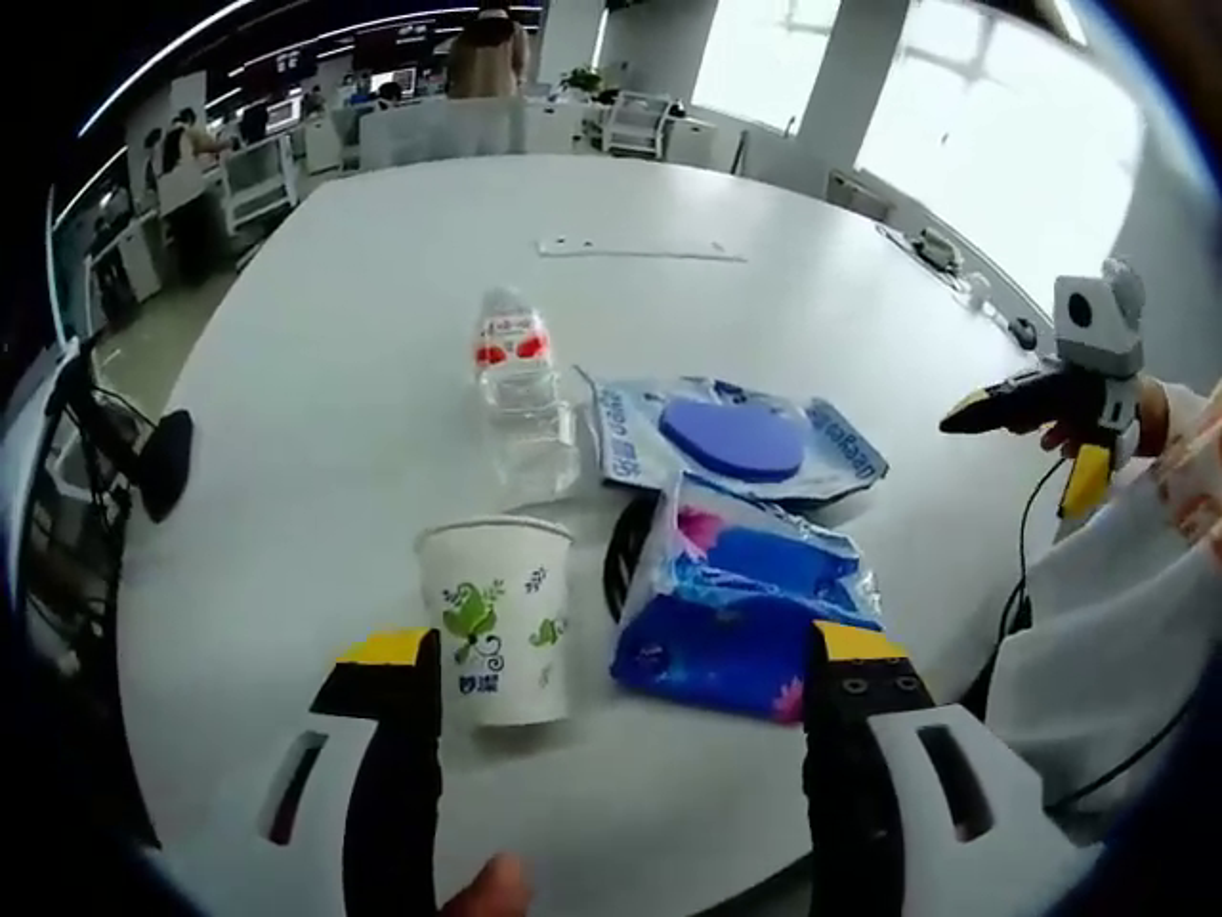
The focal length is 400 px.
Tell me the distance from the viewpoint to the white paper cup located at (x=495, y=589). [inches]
approximately 5.5 inches
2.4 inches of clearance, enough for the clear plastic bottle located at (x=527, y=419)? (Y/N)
Y
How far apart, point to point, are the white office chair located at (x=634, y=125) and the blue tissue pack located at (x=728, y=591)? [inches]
approximately 133.5 inches
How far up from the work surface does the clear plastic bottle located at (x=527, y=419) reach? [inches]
approximately 2.2 inches
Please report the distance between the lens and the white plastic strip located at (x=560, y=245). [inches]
approximately 17.2 inches
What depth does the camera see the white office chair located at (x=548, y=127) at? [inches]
approximately 86.8 inches
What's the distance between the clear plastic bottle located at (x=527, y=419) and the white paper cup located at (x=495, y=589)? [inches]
approximately 4.0 inches
